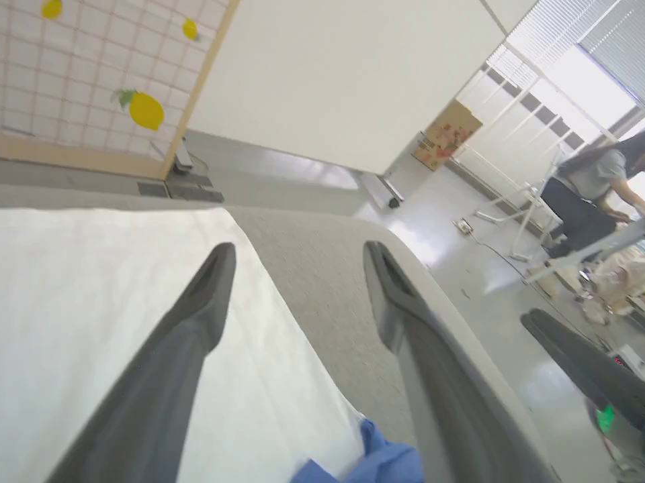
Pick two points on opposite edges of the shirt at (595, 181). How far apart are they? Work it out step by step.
True size: about 19.7 cm
Edges: (588, 164), (602, 194)
Size in pixels = sqrt((602 - 588)^2 + (194 - 164)^2) = 33 px
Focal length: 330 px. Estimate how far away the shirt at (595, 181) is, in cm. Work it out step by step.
Depth = focal length * true size / size in pixels = 330 * 19.7 / 33 = 197.0 cm
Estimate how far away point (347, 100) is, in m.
1.269
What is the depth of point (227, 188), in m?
1.092
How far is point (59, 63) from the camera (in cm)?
62.2
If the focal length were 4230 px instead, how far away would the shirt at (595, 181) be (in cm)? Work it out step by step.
Depth = focal length * true size / size in pixels = 4230 * 19.7 / 33 = 2525.2 cm
